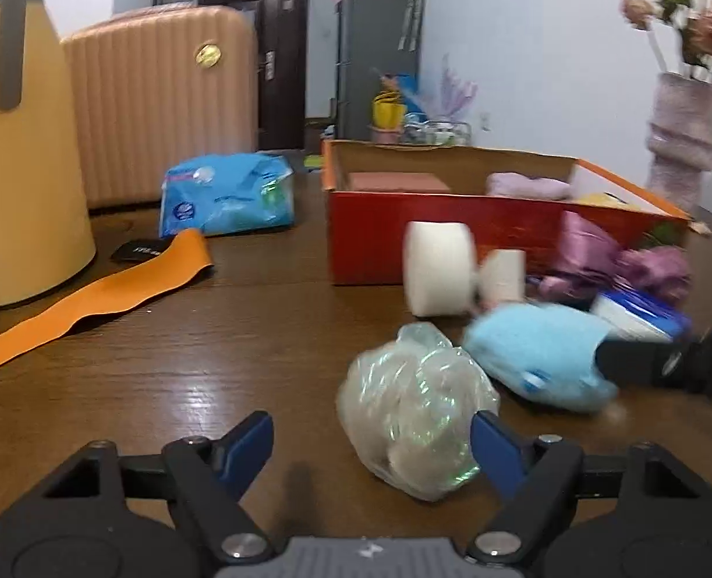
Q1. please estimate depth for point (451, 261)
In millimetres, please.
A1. About 251 millimetres.

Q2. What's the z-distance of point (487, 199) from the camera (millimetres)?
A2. About 285 millimetres.

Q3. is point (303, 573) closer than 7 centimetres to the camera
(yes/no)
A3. Yes.

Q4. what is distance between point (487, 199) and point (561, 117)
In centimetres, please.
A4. About 124.6 centimetres.

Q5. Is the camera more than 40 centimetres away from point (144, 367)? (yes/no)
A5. No.

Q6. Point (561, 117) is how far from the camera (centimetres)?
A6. About 125.4 centimetres.

